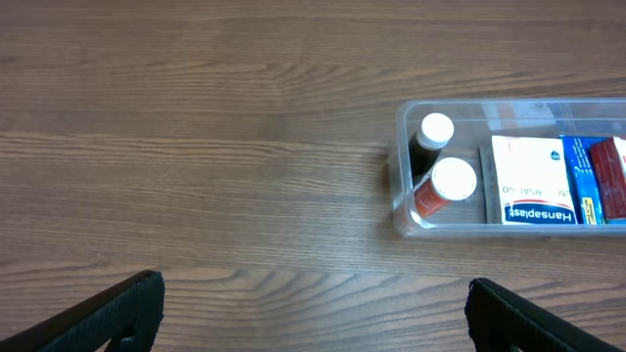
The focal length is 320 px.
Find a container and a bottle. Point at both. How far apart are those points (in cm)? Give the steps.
Container: pixel (518, 117), depth ≈ 34.2 cm
Bottle: pixel (448, 187), depth ≈ 24.5 cm
Offset in the image plane ≈ 13.8 cm
Depth offset = 34.2 − 24.5 = 9.7 cm
Total distance = √(offset in the image plane² + depth offset²) = √(13.8² + 9.7²) = 16.9 cm
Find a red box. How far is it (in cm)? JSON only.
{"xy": [609, 150], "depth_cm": 33.7}
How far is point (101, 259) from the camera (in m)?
0.362
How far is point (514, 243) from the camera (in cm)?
36.9
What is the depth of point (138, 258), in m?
0.362
